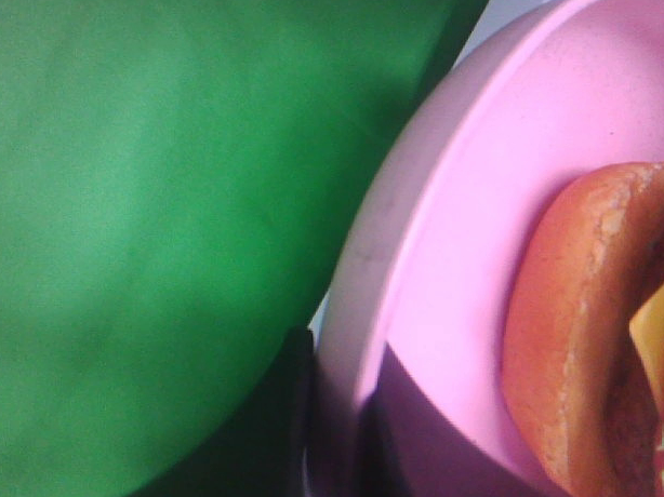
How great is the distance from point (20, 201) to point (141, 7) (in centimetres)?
6.9

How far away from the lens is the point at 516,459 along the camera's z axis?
6.31 inches

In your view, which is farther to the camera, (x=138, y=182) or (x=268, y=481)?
(x=138, y=182)

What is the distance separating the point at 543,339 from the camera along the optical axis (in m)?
0.145

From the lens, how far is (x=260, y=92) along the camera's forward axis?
0.198 meters

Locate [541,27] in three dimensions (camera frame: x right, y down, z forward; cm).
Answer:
(4.0, -4.2, 10.3)

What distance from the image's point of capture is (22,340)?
0.557 feet

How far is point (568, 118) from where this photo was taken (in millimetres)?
146

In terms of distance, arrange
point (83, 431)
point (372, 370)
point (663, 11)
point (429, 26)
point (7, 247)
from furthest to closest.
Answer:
point (429, 26) → point (83, 431) → point (7, 247) → point (663, 11) → point (372, 370)

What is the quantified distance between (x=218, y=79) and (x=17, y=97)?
6.2 cm

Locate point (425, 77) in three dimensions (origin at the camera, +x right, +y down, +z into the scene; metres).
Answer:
(0.044, -0.080, 0.251)

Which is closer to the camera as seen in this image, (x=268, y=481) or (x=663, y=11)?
(x=268, y=481)

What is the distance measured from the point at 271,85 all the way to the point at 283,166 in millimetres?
32

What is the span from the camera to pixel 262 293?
0.225 metres

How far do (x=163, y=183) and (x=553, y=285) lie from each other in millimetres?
127

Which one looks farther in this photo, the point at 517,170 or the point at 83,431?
the point at 83,431

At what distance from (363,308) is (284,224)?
13.7 centimetres

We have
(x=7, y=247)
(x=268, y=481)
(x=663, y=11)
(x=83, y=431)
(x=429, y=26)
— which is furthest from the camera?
(x=429, y=26)

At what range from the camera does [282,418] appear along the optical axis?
8.2 centimetres

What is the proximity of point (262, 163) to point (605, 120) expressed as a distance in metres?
0.117

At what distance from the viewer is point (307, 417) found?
9.6cm

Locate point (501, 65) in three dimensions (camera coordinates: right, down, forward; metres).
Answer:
(0.031, -0.034, 0.099)

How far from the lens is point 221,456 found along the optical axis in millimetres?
71
